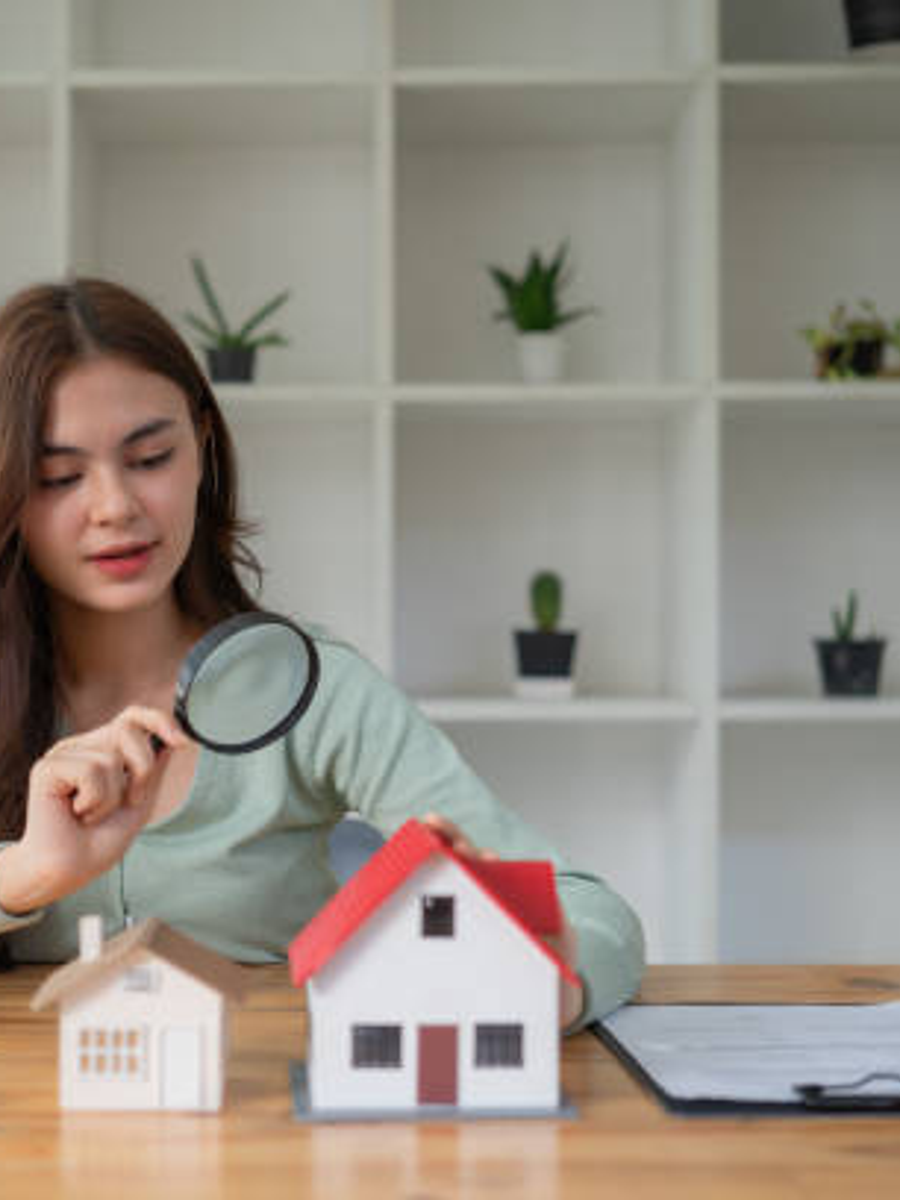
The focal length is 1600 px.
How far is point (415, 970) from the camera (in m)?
0.910
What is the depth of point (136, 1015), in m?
0.922
